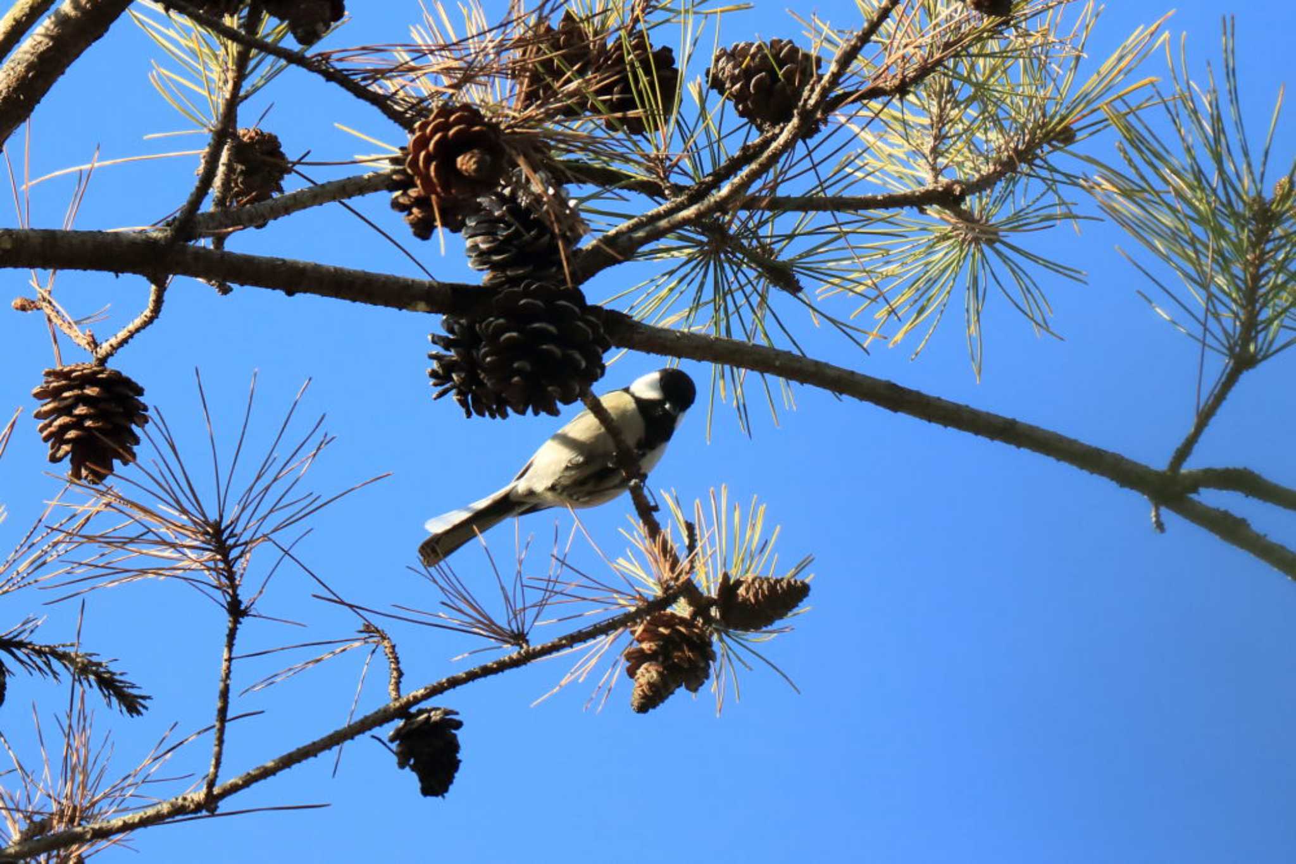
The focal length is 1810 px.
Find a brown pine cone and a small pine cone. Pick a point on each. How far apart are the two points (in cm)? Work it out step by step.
Brown pine cone: pixel (90, 419), depth ≈ 66.1 cm
Small pine cone: pixel (539, 347), depth ≈ 66.7 cm
Difference in the image plane ≈ 16.6 cm
Depth difference = 66.7 - 66.1 = 0.6 cm
Distance = √(difference in the image plane² + depth difference²) = √(16.6² + 0.6²) = 16.6 cm
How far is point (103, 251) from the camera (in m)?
0.611
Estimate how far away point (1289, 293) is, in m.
0.667
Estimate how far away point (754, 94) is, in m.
0.710
